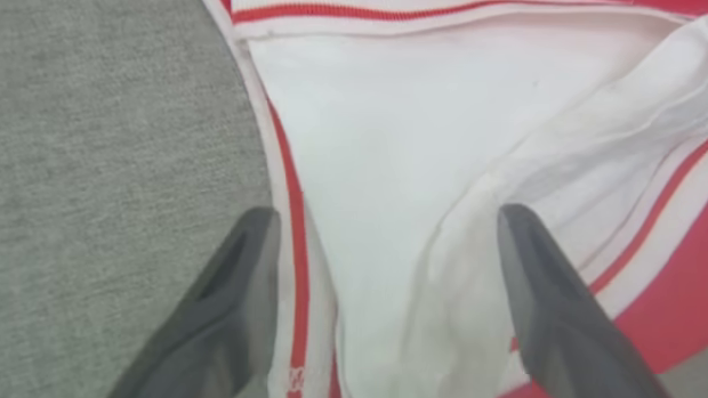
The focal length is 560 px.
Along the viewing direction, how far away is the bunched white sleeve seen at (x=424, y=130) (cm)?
The camera sees the bunched white sleeve seen at (x=424, y=130) at a depth of 16.1 cm.
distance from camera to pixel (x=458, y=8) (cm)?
The camera is separated from pixel (x=458, y=8) by 17.2 cm.
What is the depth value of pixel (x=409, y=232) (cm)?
Seen from the camera, pixel (x=409, y=232) lies at a depth of 15.2 cm.
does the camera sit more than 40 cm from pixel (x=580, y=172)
No
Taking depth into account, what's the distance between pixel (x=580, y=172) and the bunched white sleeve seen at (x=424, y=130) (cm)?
The straight-line distance between pixel (x=580, y=172) and the bunched white sleeve seen at (x=424, y=130) is 4.7 cm.
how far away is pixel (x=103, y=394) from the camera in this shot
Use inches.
Looking through the camera, pixel (x=103, y=394) is about 5.7 in away.
